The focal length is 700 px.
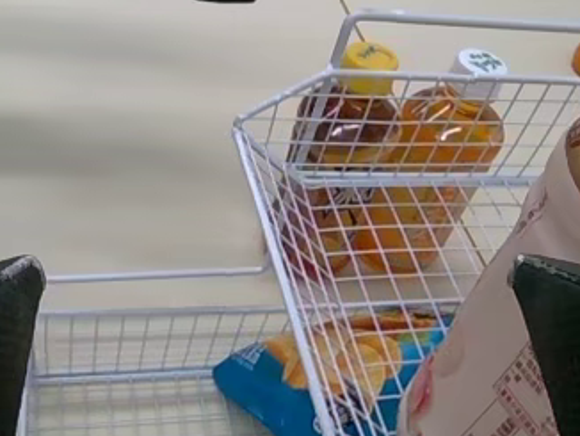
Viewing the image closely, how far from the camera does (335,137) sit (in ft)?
1.209

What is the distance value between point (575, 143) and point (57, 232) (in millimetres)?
358

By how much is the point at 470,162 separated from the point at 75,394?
25.0 cm

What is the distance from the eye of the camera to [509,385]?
0.505ft

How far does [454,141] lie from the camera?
0.386m

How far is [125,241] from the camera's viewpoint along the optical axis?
0.441 metres

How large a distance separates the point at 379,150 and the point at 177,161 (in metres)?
0.179

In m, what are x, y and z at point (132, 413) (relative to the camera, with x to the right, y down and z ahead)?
(-0.084, 0.105, 0.365)

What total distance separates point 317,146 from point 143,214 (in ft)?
0.493

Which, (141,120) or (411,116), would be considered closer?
(411,116)

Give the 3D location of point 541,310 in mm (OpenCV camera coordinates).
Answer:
(35, 13, 101)

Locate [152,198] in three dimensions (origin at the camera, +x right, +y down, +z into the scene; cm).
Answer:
(-9.4, -1.3, 47.2)

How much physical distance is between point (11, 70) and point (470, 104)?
14.08 inches

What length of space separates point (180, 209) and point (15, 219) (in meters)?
0.108

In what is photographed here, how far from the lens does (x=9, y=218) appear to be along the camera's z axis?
43.4 centimetres

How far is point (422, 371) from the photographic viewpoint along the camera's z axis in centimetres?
19.6

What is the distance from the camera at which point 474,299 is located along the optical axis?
0.170m

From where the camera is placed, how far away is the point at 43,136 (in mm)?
491

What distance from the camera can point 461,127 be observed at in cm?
38.3
